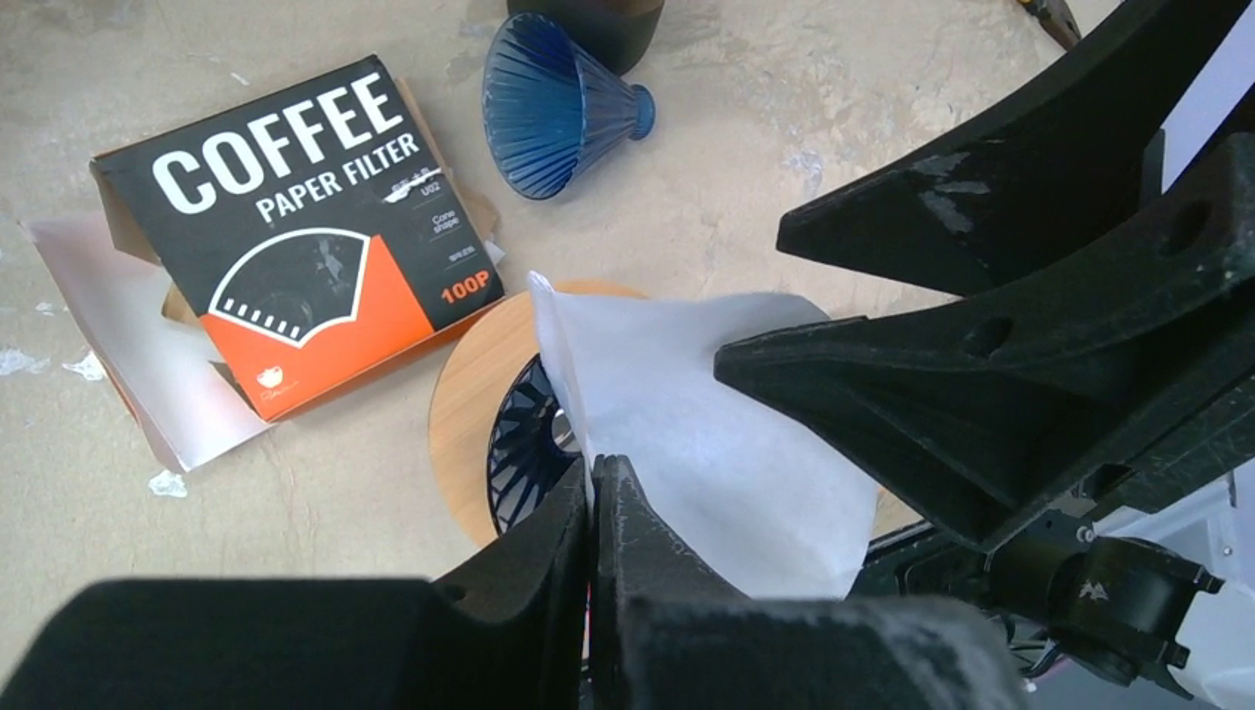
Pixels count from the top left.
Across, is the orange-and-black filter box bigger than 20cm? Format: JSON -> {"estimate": false}
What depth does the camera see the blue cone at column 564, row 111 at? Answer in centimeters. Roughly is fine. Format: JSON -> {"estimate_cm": 38}
